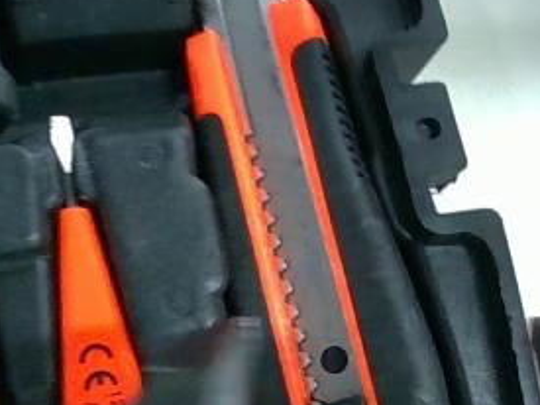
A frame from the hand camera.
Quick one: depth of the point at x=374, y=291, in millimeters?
Roughly 146 mm.
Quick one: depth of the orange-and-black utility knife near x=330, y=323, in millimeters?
Roughly 145 mm.
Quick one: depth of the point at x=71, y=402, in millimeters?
Roughly 131 mm.
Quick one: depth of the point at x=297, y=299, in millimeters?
Roughly 147 mm.
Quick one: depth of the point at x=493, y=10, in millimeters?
Roughly 196 mm.
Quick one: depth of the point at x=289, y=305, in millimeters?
Roughly 146 mm.
